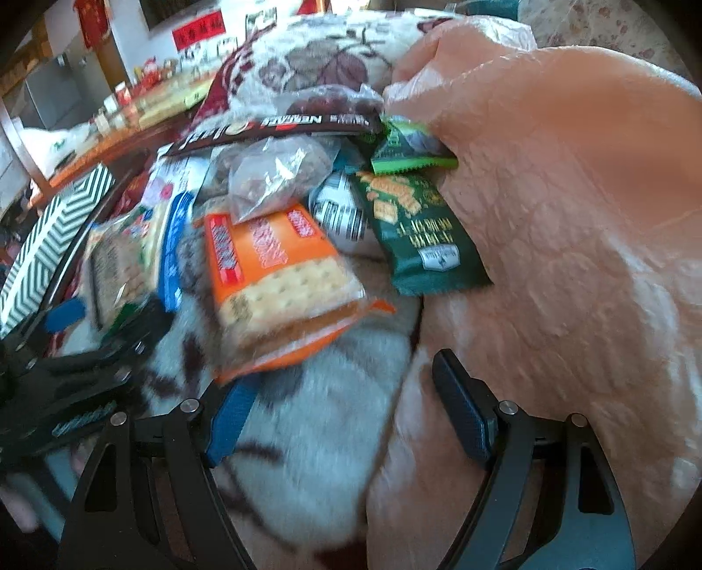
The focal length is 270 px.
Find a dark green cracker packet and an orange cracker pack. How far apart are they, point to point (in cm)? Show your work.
Dark green cracker packet: at (432, 256), depth ≈ 11.8 cm
Orange cracker pack: at (286, 293), depth ≈ 9.9 cm
Difference across the image ≈ 6.3 cm
Depth difference = 11.8 − 9.9 = 1.9 cm
Total distance = √(difference across the image² + depth difference²) = √(6.3² + 1.9²) = 6.6 cm
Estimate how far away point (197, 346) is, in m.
0.123
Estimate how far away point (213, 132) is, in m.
0.141
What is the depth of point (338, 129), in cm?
14.1
